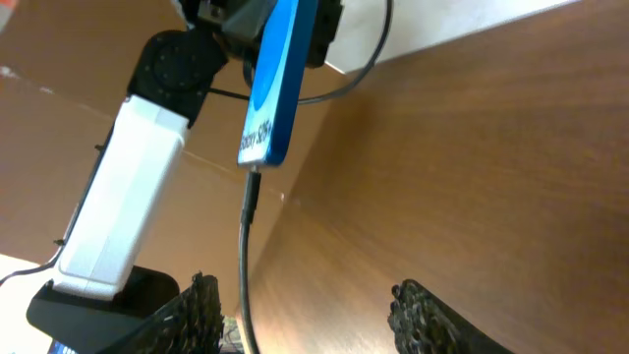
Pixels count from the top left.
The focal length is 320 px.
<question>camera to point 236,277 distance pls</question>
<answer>96.2 cm</answer>
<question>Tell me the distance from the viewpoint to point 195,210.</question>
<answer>90.5 cm</answer>
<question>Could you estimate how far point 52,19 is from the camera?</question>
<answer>70.6 cm</answer>
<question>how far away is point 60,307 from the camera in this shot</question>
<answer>26.4 cm</answer>
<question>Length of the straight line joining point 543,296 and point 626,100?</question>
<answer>20.6 cm</answer>
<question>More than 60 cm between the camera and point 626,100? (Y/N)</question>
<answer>N</answer>
